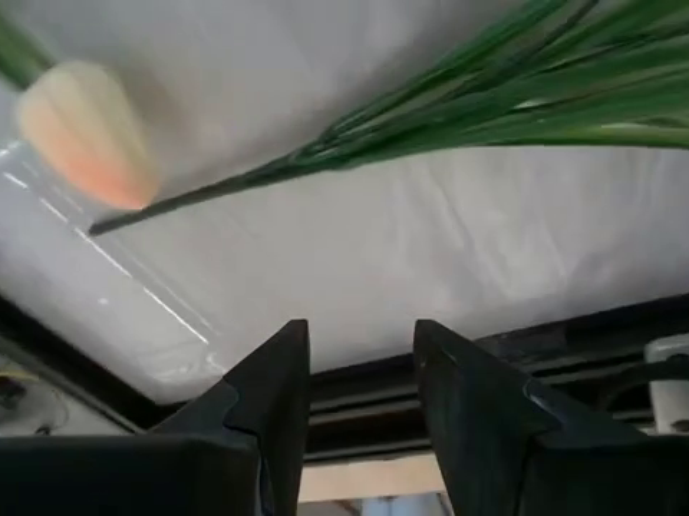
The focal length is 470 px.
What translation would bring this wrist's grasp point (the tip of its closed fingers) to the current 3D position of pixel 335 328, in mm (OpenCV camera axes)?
(-8, 12, 103)

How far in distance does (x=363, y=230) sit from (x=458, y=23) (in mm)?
74

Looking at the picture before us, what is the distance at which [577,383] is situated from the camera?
7.83 inches

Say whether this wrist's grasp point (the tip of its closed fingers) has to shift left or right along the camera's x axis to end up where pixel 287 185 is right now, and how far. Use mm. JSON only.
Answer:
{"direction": "left", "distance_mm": 24}

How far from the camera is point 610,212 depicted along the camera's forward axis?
153mm

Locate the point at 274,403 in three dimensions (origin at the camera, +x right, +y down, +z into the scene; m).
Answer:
(-0.010, 0.021, 0.066)

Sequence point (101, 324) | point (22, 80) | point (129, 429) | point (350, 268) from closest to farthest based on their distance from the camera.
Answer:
point (22, 80) → point (350, 268) → point (101, 324) → point (129, 429)

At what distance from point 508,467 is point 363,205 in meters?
0.110

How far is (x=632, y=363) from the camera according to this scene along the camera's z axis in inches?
7.40

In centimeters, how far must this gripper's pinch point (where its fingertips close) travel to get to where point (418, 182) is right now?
6.6

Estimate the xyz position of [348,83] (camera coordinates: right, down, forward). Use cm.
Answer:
(0.1, -5.0, 13.4)

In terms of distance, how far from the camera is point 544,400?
6.8 cm

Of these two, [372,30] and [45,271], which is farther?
[45,271]

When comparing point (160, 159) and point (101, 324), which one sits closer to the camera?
point (160, 159)

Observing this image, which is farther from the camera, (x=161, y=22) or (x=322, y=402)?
(x=322, y=402)

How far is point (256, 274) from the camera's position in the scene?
0.195m

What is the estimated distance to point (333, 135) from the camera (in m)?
0.144

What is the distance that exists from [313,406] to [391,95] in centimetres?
17.2

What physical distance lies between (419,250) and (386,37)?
7.6 centimetres

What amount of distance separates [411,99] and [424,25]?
1.9cm

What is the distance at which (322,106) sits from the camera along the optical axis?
140 millimetres

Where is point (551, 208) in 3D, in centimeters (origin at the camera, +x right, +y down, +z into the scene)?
(6.7, -1.6, 15.5)

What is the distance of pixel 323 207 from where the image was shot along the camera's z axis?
166 mm

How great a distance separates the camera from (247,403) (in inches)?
2.59

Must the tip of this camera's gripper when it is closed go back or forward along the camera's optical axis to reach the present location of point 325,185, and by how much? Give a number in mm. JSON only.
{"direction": "forward", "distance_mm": 50}

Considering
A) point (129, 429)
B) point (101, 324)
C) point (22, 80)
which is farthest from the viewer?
point (129, 429)
